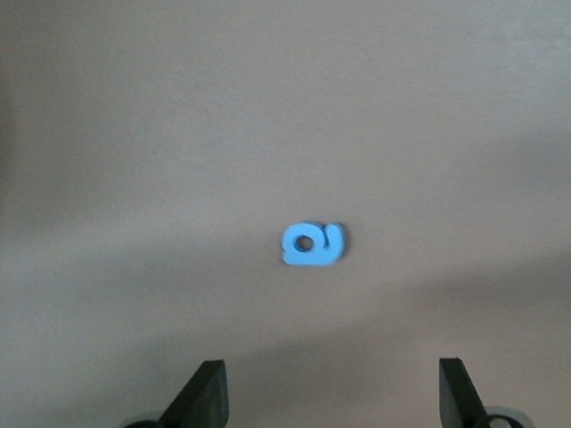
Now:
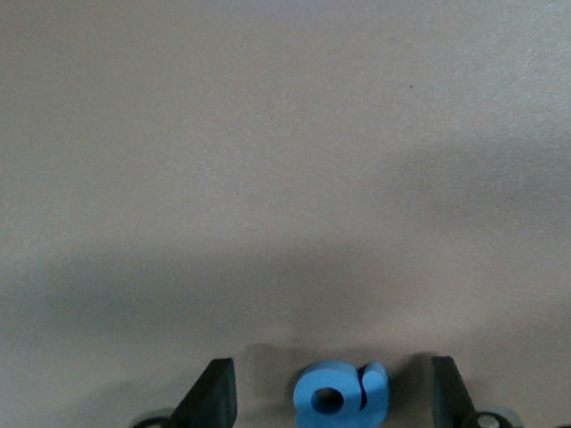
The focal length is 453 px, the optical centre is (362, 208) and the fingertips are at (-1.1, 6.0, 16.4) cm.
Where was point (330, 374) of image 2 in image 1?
[305, 225]
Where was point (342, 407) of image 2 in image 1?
[312, 247]
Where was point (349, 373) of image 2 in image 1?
[318, 227]
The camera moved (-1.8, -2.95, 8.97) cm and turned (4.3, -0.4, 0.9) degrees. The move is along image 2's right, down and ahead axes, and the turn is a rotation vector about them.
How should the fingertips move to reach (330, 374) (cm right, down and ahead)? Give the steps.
Match in image 1: (305, 225)
Lens distortion: small
Without the rotation = (305, 225) rotated by (-4.3, 0.4, -0.9) degrees = (308, 260)
Disparity in y = 260 - 374 = -114 px
Pixels from centre = 260 - 208 = 52 px
Depth = (focal length * move down - pixels from centre * move ahead) / disparity = (453 * (-2.95) - 52 * 8.97) / (-114) = (-1336.35 - 466.44) / (-114) = -1802.79 / (-114) = 15.8 cm
Right of the camera = (x - centre x) * depth / focal length = (330 - 362) * 15.8 / 453 = -1.1 cm
Down from the camera = (y - centre y) * depth / focal length = (374 - 208) * 15.8 / 453 = 5.8 cm
From the fingertips = (right, down, depth) - fingertips = (-1.1, 5.8, 15.8) - (-1.1, 6.0, 16.4) = (0.0, -0.2, -0.6) cm
Would closing now pinch that exact spot? yes
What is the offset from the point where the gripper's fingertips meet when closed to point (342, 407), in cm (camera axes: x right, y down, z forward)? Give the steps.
Match in image 1: (312, 247)
Lens distortion: small
Without the rotation = (312, 247) rotated by (-4.3, 0.4, -0.9) degrees = (316, 282)
Disparity in y = 282 - 407 = -125 px
Pixels from centre = 282 - 208 = 74 px
Depth = (focal length * move down - pixels from centre * move ahead) / disparity = (453 * (-2.95) - 74 * 8.97) / (-125) = (-1336.35 - 663.78) / (-125) = -2000.13 / (-125) = 16.0 cm
Right of the camera = (x - centre x) * depth / focal length = (342 - 362) * 16.0 / 453 = -0.7 cm
Down from the camera = (y - centre y) * depth / focal length = (407 - 208) * 16.0 / 453 = 7.0 cm
From the fingertips = (right, down, depth) - fingertips = (-0.7, 7.0, 16.0) - (-1.1, 6.0, 16.4) = (0.4, 1.0, -0.4) cm
Would closing now pinch that exact spot? maybe
